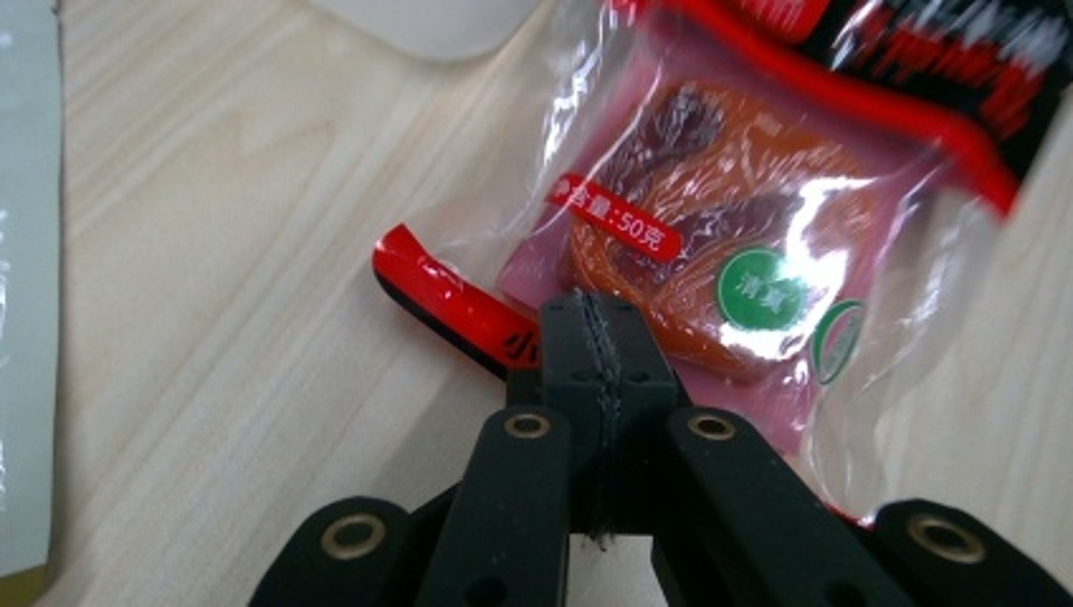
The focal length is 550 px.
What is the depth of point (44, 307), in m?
0.116
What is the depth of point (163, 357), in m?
0.115
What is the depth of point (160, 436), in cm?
11.0
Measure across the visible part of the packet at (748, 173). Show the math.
Actual size ≈ 12.6 cm
Edge pixels: (535, 79), (977, 275)
Size in the image = √((977 - 535)² + (275 - 79)²) = 484 px
